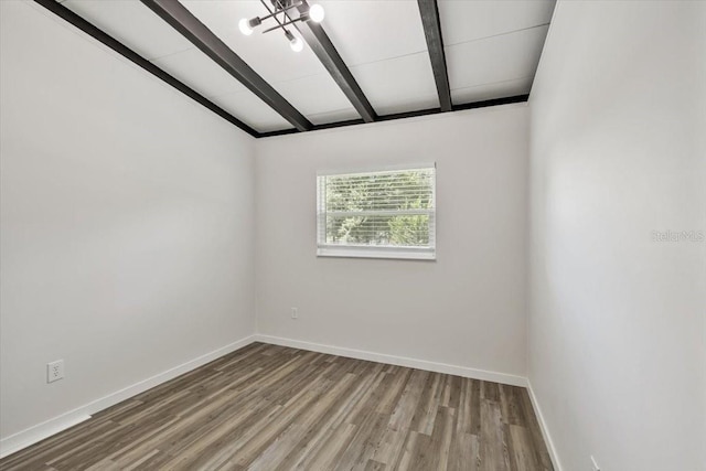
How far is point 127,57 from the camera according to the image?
254 centimetres

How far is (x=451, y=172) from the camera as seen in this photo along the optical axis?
301cm

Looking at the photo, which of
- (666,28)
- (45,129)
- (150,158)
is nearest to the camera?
(666,28)

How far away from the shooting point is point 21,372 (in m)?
1.98

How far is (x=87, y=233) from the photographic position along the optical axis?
2.32 m

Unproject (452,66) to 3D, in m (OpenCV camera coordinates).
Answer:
(0.78, -1.32, 2.47)

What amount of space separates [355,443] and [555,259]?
1.65 meters

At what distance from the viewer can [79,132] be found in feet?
7.48

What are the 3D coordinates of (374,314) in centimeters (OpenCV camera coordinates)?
(22, 83, 330)

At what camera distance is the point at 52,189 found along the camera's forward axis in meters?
2.13

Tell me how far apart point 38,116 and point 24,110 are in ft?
0.22

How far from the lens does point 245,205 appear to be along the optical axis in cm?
380

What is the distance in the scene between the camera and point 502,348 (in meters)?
2.83

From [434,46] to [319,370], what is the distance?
2902mm

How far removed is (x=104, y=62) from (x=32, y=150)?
2.88 ft

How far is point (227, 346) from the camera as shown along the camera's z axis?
3541 millimetres

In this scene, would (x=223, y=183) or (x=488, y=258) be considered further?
(x=223, y=183)

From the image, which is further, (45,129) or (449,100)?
(449,100)

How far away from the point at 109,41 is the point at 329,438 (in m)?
3.28

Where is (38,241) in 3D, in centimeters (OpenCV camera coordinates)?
(-205, 4, 206)

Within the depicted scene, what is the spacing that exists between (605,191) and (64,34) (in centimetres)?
330

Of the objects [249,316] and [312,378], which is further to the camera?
[249,316]

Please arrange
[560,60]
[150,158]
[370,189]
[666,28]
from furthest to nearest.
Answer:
1. [370,189]
2. [150,158]
3. [560,60]
4. [666,28]
